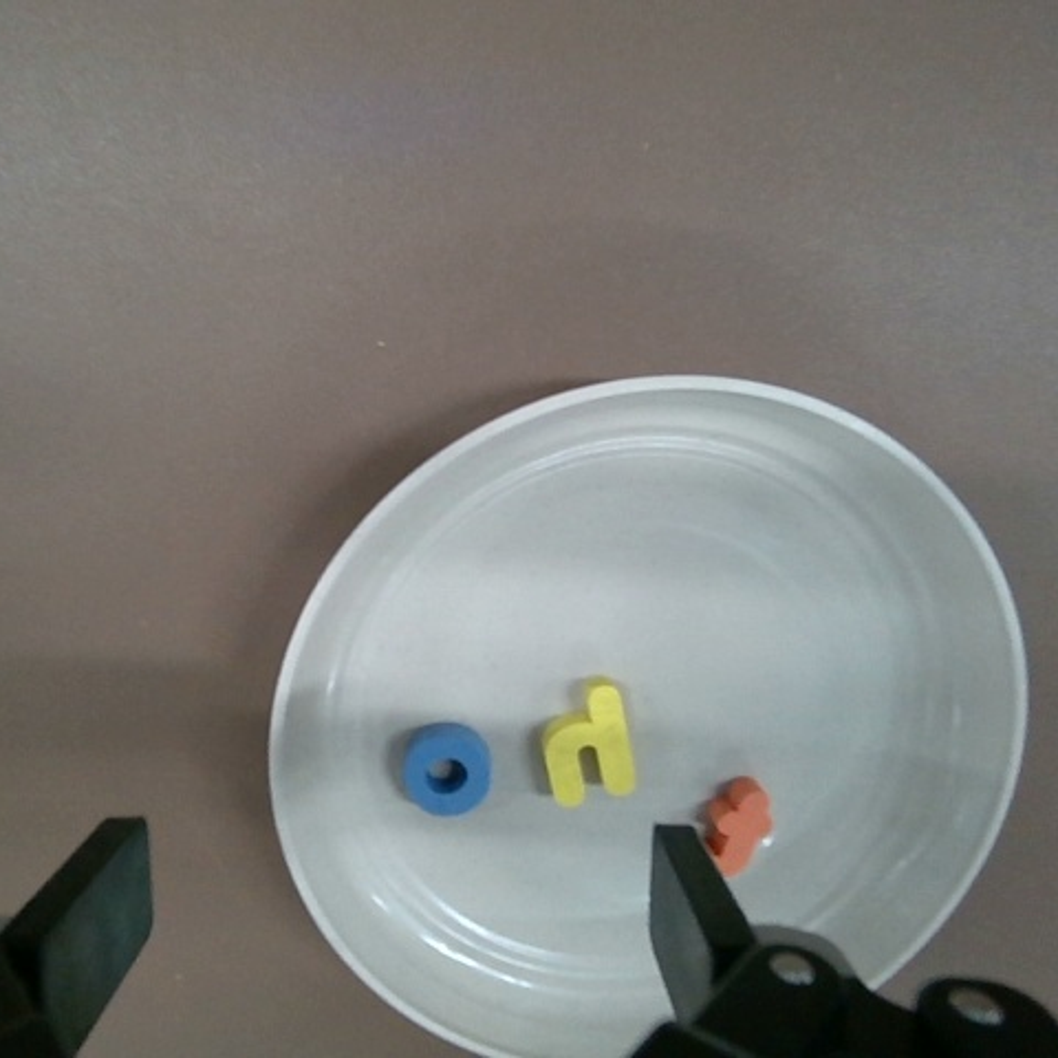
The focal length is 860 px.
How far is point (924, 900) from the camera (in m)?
0.239
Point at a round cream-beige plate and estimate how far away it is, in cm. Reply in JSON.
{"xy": [900, 554], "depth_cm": 22.3}
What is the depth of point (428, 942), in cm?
24.2
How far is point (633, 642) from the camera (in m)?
0.235
